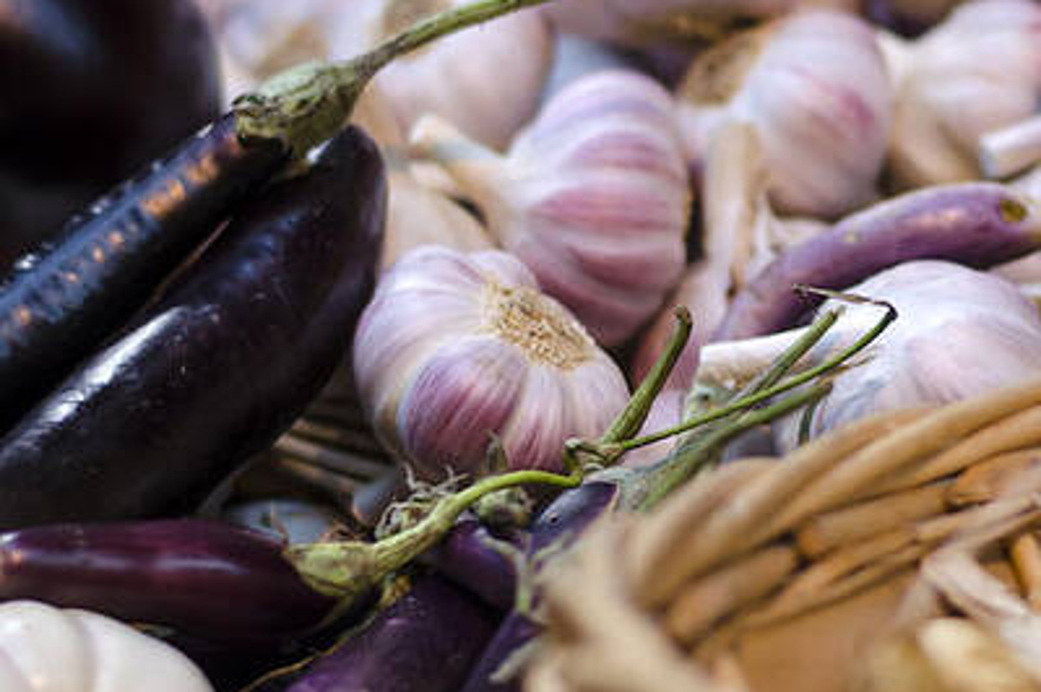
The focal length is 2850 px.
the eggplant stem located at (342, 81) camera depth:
498 millimetres
